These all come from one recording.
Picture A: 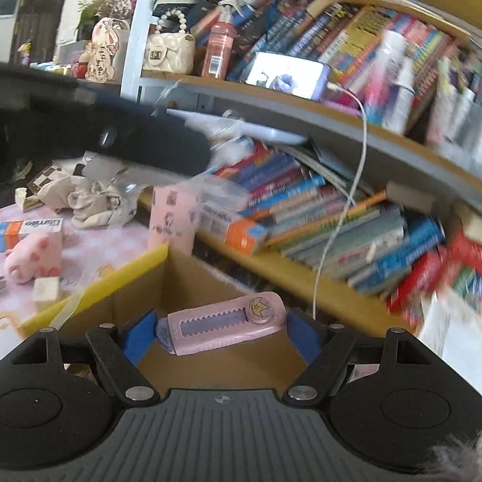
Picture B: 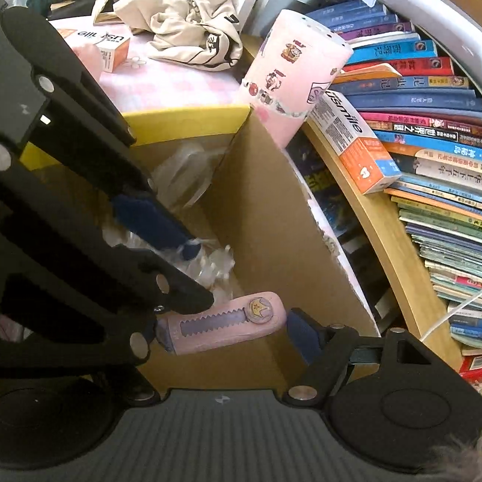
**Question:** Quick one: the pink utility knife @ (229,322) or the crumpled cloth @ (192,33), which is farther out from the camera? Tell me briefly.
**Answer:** Looks like the crumpled cloth.

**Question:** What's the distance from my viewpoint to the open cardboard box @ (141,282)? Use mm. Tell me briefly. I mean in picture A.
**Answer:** Roughly 335 mm from the viewpoint.

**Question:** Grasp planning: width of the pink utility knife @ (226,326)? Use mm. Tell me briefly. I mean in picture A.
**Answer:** Best guess: 24 mm.

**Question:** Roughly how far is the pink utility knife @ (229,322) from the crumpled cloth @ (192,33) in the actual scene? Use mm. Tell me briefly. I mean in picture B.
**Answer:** About 417 mm.

